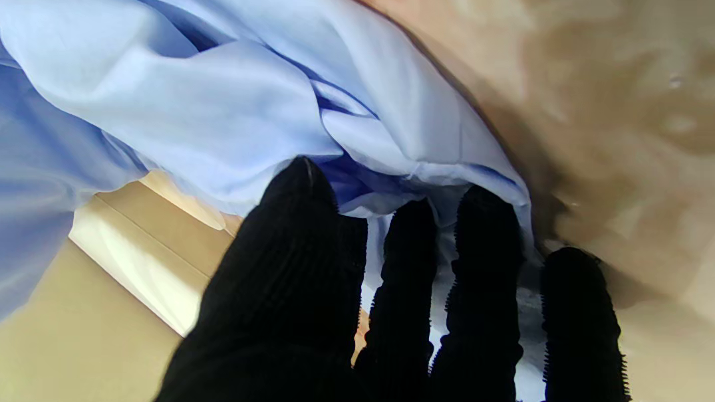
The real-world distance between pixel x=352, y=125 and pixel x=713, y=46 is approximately 0.081m.
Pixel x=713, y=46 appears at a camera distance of 0.062m.
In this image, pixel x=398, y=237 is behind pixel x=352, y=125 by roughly 0.021m.
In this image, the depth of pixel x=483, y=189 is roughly 0.114m.
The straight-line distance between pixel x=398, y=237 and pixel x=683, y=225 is 0.079m.
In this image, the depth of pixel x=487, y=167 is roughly 0.105m.
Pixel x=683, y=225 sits 0.083m from the camera.
